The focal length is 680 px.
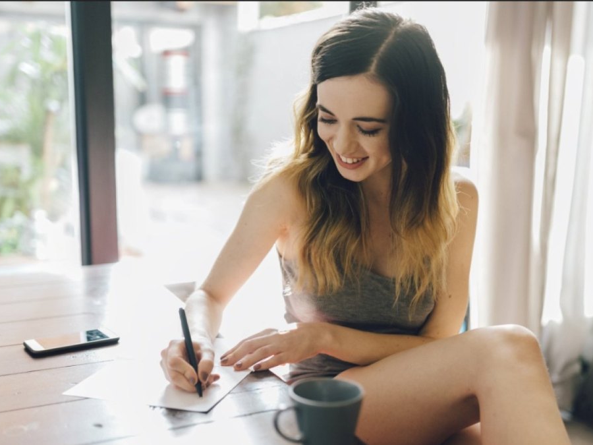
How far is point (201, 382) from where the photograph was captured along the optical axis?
0.97 m

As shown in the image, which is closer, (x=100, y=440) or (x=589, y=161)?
(x=100, y=440)

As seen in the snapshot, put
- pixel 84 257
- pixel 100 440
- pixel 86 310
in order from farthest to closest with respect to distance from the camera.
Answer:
pixel 84 257 > pixel 86 310 > pixel 100 440

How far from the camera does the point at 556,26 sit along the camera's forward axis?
241cm

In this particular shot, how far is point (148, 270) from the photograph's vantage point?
174 centimetres

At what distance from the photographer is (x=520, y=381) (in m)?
1.05

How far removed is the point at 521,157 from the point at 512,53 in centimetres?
37

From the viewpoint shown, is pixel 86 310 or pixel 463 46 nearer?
pixel 86 310

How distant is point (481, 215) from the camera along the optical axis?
2.53 m

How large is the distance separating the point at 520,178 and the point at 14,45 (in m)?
1.79

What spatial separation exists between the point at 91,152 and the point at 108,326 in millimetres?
1061

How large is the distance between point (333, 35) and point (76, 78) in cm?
121

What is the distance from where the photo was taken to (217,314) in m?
1.31

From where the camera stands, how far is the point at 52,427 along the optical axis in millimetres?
855

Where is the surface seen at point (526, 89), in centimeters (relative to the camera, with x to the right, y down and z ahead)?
(82, -47, 240)

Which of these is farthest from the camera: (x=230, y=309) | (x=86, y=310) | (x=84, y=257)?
(x=84, y=257)

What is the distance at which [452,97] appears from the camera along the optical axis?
258cm

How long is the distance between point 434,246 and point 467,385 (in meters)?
0.31

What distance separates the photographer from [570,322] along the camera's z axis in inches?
103

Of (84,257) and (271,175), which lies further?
(84,257)

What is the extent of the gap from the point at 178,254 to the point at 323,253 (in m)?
1.31

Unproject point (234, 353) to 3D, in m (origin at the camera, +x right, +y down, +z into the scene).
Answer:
(-0.10, 0.21, 1.08)

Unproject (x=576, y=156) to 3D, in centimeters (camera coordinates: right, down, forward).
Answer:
(106, -25, 254)
